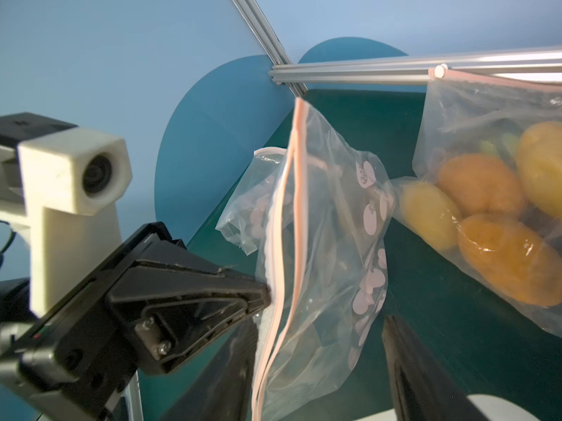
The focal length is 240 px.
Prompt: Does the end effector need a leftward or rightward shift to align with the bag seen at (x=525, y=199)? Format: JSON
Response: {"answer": "right"}

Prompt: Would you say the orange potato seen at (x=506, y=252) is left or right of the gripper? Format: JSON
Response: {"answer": "right"}

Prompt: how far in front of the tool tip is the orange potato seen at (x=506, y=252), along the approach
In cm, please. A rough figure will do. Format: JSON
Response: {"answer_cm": 11}

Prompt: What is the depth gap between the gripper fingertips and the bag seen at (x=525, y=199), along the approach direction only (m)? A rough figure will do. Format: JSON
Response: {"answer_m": 0.14}

